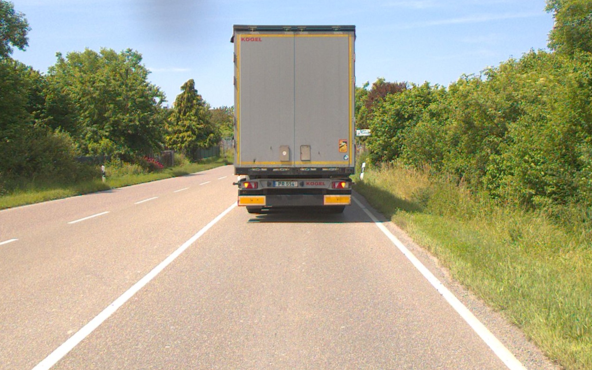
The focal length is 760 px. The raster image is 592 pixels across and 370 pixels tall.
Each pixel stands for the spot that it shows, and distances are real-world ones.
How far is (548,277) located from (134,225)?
31.6 ft

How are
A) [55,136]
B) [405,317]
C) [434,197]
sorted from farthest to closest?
1. [55,136]
2. [434,197]
3. [405,317]

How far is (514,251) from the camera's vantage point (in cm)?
1074

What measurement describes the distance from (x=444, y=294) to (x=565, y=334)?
2345 millimetres

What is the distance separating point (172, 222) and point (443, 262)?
309 inches

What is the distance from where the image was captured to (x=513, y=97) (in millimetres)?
21795

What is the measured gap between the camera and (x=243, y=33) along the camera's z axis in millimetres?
15379

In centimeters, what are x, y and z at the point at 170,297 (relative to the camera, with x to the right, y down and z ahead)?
(-131, 111, 800)

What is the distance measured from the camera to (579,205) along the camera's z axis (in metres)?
14.6

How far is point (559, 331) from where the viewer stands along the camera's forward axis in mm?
5862

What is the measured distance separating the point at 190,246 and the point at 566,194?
8.95 meters

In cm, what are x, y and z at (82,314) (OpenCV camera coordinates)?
(-201, 115, 723)

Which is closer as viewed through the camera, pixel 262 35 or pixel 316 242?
pixel 316 242

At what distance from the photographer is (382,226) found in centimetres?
1508

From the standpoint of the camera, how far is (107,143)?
145ft

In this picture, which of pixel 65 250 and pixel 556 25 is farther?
pixel 556 25

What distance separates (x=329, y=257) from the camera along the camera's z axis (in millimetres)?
10918

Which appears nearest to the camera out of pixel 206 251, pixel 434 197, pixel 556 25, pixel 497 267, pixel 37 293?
pixel 37 293

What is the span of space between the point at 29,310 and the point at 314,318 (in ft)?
9.04

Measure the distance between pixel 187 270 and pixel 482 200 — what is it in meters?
10.8

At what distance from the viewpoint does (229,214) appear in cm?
1814

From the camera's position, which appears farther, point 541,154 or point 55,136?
point 55,136

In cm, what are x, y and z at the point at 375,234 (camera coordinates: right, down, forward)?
(144, 85, 1375)
